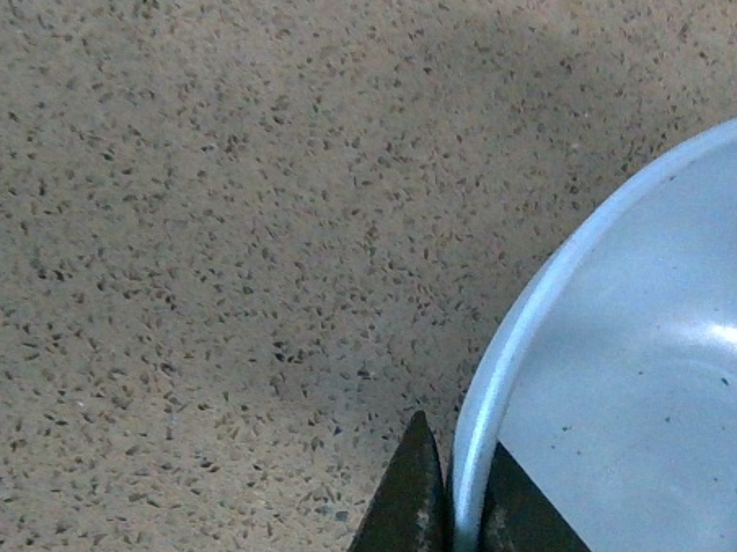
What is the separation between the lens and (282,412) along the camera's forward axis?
0.552ft

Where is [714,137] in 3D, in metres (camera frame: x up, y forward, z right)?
(0.019, 0.088, 0.047)

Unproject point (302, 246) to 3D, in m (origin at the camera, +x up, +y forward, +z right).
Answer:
(0.008, 0.177, -0.018)

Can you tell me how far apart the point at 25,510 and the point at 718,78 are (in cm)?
24.3

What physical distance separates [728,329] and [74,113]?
0.542 feet

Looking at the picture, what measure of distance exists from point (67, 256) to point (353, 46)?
0.322 ft

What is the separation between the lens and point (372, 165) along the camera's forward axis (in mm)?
186

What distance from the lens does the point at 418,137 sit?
19.1 centimetres

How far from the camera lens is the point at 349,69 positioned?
190 mm

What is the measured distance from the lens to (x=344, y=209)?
18.2cm

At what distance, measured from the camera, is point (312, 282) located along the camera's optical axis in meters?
0.176

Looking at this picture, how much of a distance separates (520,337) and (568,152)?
5.26 inches

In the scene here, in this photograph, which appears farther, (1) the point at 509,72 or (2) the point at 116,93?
(1) the point at 509,72

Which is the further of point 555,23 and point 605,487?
point 555,23

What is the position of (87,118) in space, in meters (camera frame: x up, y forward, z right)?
(0.041, 0.172, -0.073)

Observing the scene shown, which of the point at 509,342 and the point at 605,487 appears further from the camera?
the point at 605,487

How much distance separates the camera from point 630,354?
0.131 m

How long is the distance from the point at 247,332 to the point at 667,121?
0.493 ft

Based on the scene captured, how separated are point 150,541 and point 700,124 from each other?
0.207 meters

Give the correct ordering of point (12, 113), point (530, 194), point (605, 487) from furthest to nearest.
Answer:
point (530, 194), point (12, 113), point (605, 487)

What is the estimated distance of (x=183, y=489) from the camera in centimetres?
16.0

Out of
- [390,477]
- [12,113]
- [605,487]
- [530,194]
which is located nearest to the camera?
[390,477]

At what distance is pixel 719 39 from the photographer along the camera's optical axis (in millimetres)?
222
